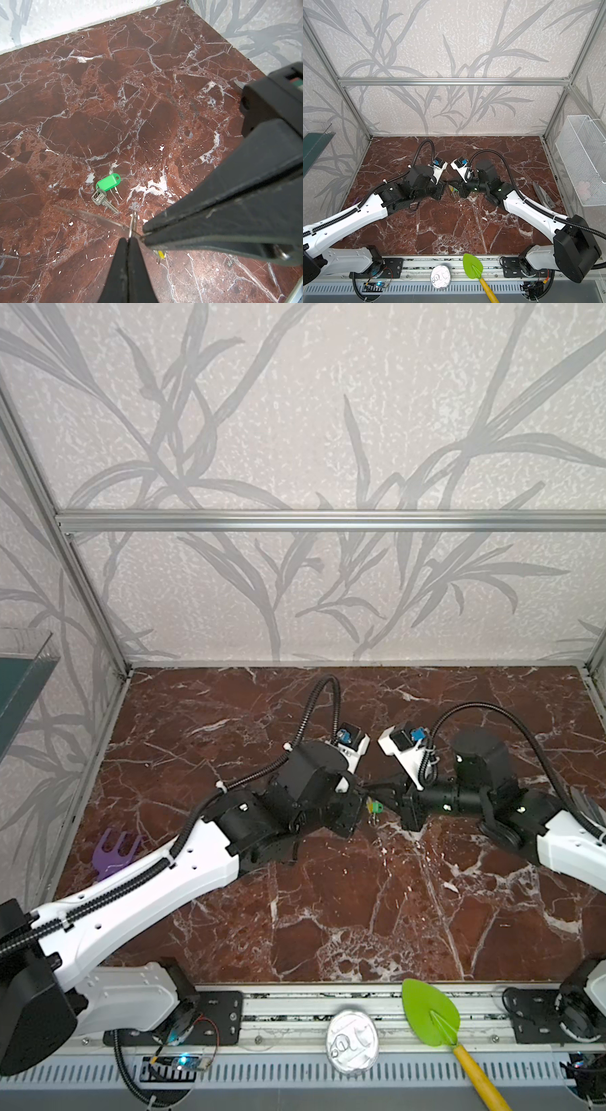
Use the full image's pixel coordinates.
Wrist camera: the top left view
distance camera the green-tag key at (105, 189)
a: 44.5 cm
b: 31.3 cm
=> b
How far do I need to slide sideways to line up with the green-tag key at (105, 189)?
a: right 3.9 cm
b: left 3.9 cm
=> b
